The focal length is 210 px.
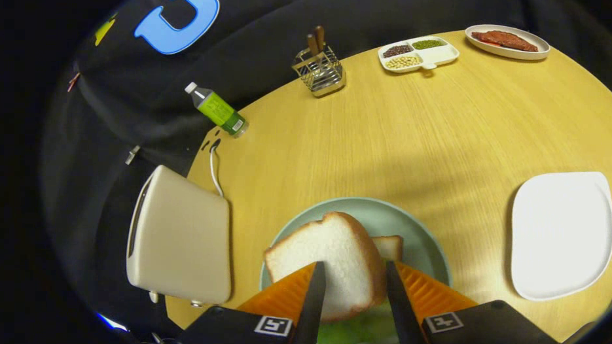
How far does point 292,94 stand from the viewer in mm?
537

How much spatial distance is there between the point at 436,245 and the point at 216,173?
507mm

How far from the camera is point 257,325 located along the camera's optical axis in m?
0.06

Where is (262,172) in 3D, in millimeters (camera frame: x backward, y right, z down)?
(-388, -80, 2)

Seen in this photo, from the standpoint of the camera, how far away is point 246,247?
305 millimetres

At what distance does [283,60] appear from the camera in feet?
1.87

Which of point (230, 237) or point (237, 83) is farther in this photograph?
point (237, 83)

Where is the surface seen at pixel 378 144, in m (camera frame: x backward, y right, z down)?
(-0.273, 0.095, -0.044)

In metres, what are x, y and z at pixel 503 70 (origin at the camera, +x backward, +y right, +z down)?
(-0.209, 0.318, -0.213)

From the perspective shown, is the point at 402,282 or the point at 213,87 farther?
the point at 213,87

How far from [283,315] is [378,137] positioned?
26.6cm

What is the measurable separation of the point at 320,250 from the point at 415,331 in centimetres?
10.7

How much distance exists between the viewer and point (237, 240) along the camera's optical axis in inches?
12.86

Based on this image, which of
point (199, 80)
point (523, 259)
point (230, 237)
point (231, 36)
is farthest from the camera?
point (199, 80)

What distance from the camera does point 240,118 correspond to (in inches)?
21.72

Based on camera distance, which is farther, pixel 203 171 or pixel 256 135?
pixel 203 171

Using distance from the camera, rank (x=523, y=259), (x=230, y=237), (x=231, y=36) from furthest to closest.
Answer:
1. (x=231, y=36)
2. (x=230, y=237)
3. (x=523, y=259)

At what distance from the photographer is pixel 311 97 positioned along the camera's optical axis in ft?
1.52

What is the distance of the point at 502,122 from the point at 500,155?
0.202 feet

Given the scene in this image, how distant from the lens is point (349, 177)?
0.881 ft

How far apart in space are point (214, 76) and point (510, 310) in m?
0.83

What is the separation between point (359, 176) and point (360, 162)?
2.5cm

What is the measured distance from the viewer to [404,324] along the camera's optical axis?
0.06 m
